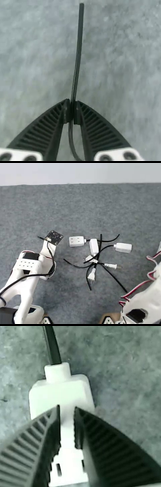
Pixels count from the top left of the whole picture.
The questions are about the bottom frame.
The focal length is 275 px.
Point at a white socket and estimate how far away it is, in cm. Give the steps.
Position in the image: (62, 394)
Endpoints: (55, 365), (73, 483)
Apparent size = sqrt((73 - 55)^2 + (483 - 365)^2) = 119 px
Real size: about 5.5 cm
Distance = focal length * real size / apparent size = 275 * 5.5 / 119 = 12.7 cm
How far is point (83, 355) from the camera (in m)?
0.123
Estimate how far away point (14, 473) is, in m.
0.082
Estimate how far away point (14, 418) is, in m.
0.132
